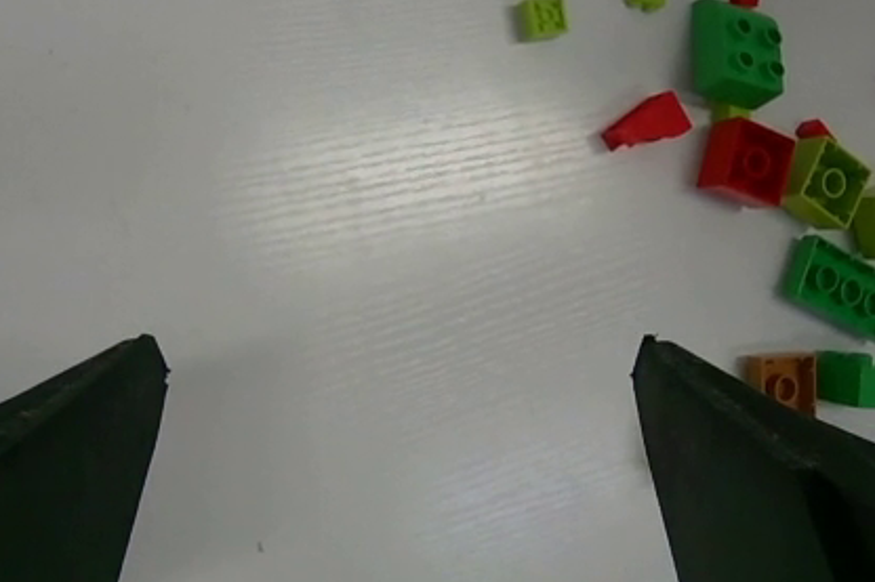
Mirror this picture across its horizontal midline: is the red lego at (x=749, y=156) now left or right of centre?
Right
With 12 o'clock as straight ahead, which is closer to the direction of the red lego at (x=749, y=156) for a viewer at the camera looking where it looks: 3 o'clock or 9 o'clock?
3 o'clock
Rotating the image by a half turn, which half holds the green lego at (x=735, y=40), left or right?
Left
